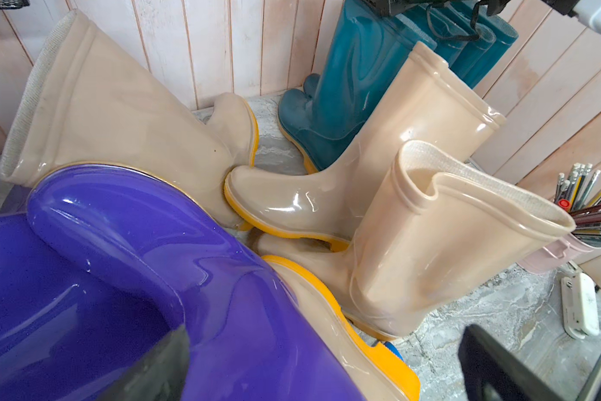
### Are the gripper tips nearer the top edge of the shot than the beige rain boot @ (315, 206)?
no

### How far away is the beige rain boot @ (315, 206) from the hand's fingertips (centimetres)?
approx 27 cm

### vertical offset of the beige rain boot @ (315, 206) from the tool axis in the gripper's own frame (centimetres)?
11 cm down

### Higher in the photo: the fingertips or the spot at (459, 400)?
the fingertips

